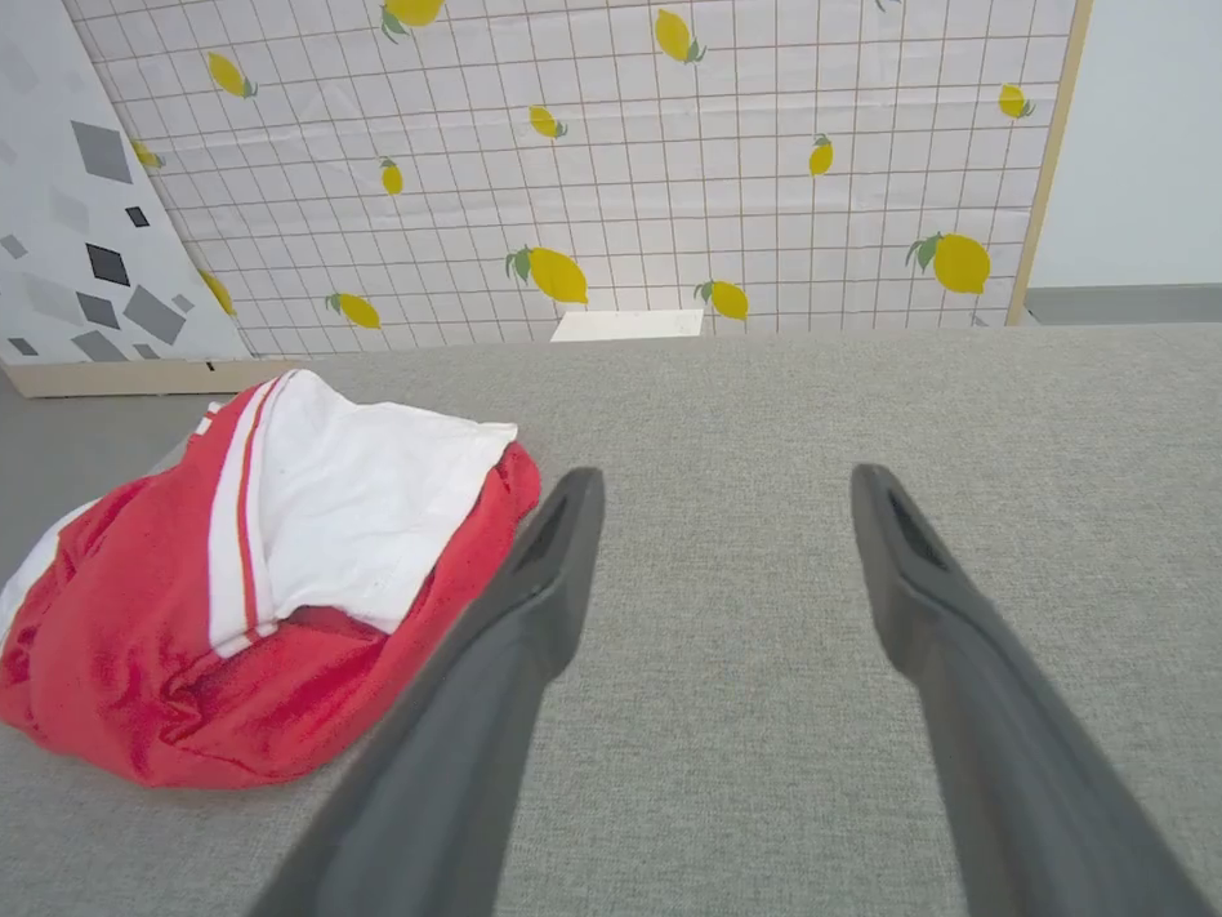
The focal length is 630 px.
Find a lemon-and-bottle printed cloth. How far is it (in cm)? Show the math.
Position in the image: (449, 169)
Opposite edges: (154, 177), (1039, 177)
Span in pixels = 1039 - 154 = 885 px
Physical span ~ 127.9 cm
Distance from the camera = focal length * physical span / span in pixels = 630 * 127.9 / 885 = 91.0 cm
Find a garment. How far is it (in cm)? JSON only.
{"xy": [231, 604], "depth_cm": 22.6}
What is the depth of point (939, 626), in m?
0.080
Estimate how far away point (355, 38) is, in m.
0.790
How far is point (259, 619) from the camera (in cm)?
22.6
